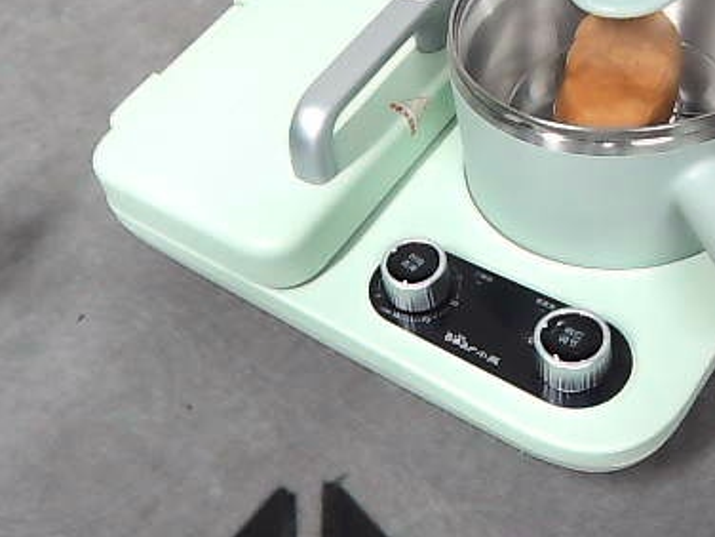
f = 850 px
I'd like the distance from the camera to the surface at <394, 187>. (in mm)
Roughly 480 millimetres.

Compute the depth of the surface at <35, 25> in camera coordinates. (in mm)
The camera is 754 millimetres from the surface at <35, 25>.

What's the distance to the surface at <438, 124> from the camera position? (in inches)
Looks like 19.3 inches.

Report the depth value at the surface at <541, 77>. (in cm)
Roughly 45.4 centimetres.

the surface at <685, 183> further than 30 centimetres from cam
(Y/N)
Y.

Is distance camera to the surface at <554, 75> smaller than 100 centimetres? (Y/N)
Y.

